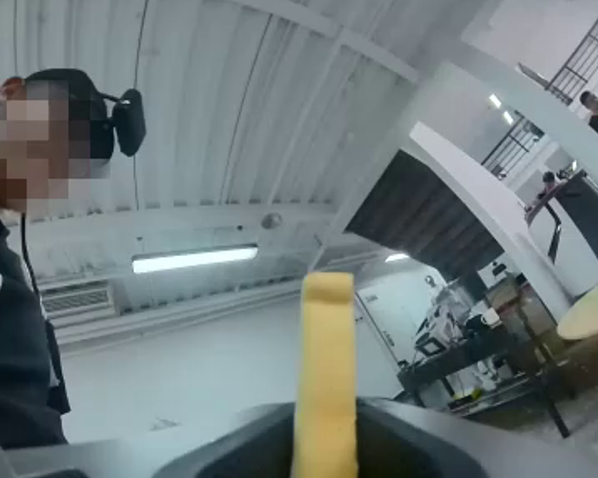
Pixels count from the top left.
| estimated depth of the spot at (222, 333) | 2.90 meters |
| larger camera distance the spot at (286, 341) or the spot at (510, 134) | the spot at (510, 134) |
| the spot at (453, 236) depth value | 2.99 meters |
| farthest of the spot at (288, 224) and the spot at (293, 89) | the spot at (288, 224) |
